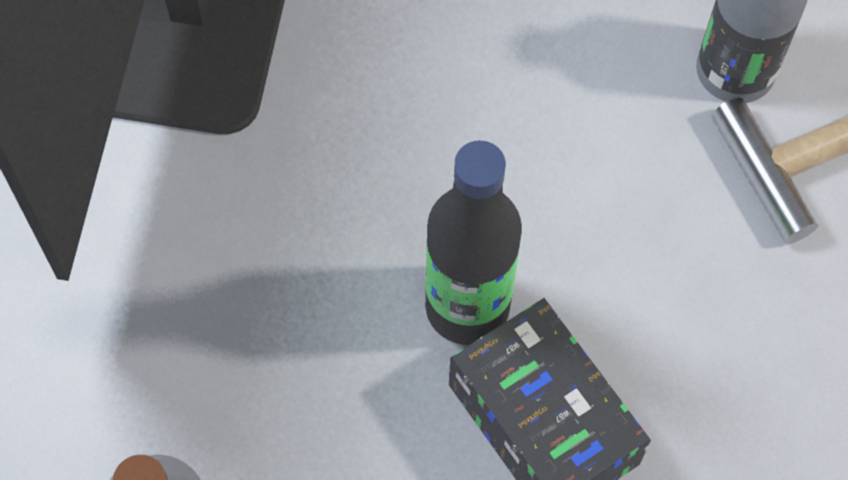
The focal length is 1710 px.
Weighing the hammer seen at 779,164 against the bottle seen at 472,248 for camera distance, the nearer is the bottle.
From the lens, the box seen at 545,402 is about 111 cm away.
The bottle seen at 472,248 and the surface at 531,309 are 11 cm apart.
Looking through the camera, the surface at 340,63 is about 128 cm away.
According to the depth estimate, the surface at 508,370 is 112 cm from the camera.
